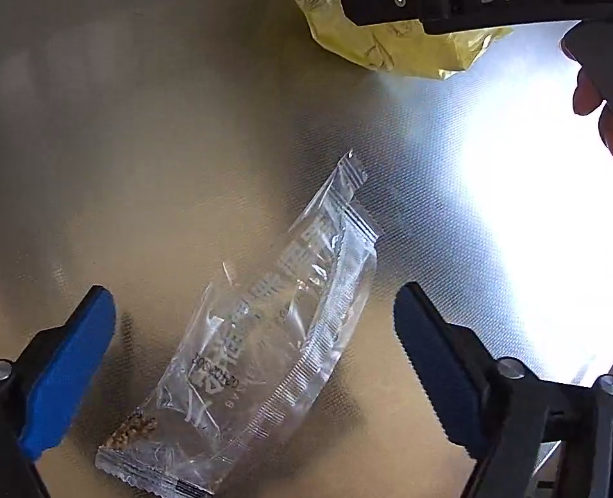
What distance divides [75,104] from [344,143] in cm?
12.6

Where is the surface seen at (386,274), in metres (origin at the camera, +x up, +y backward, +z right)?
(-0.011, -0.162, 0.033)

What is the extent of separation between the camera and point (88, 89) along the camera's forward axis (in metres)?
0.150

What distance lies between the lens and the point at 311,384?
5.50 inches

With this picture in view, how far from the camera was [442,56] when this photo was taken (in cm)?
16.6

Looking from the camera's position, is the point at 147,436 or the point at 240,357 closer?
the point at 147,436

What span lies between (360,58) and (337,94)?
0.082ft

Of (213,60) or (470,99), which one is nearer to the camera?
(213,60)

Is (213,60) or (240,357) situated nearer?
(240,357)

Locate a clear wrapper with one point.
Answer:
[258,348]

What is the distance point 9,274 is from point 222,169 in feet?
0.320

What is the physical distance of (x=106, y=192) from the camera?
0.140 meters

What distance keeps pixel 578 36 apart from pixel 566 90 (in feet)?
0.608

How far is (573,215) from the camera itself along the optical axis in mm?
210

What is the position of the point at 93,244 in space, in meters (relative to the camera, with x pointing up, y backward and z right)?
(-0.001, -0.133, -0.079)

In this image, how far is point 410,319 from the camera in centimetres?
10.9

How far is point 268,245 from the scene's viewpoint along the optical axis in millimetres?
152

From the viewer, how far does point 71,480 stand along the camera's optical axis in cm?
10.4
